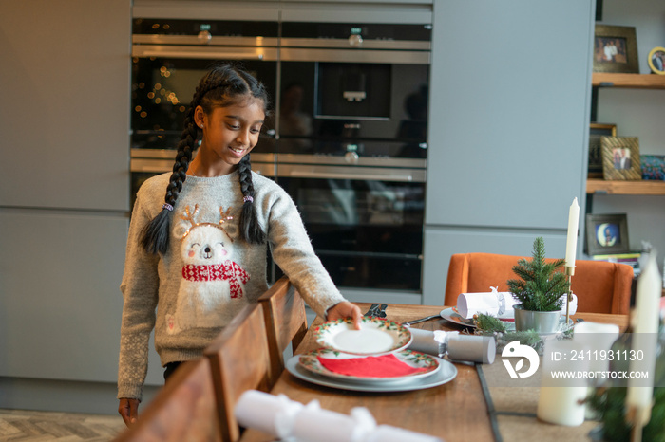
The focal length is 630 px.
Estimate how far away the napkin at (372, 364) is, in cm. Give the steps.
Edges: (329, 370), (428, 368)
Physical span ≈ 15.1 cm
Span in pixels = √((428 − 329)² + (370 − 368)²) = 99 px
Distance from the camera = focal length × physical span ÷ span in pixels = 630 × 15.1 ÷ 99 = 96.1 cm
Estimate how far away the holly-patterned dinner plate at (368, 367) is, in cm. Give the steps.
Edges: (300, 364), (439, 366)
Physical span ≈ 22.0 cm
Span in pixels = √((439 − 300)² + (366 − 364)²) = 139 px
Distance from the camera = focal length × physical span ÷ span in pixels = 630 × 22.0 ÷ 139 = 99.7 cm
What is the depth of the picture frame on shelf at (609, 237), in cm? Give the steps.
Edges: (585, 235), (628, 235)
Physical span ≈ 18.8 cm
Span in pixels = 628 − 585 = 43 px
Distance from the camera = focal length × physical span ÷ span in pixels = 630 × 18.8 ÷ 43 = 275.4 cm
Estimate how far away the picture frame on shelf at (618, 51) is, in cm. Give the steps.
Edges: (616, 25), (616, 73)
Physical span ≈ 20.3 cm
Span in pixels = 73 − 25 = 48 px
Distance from the camera = focal length × physical span ÷ span in pixels = 630 × 20.3 ÷ 48 = 266.4 cm
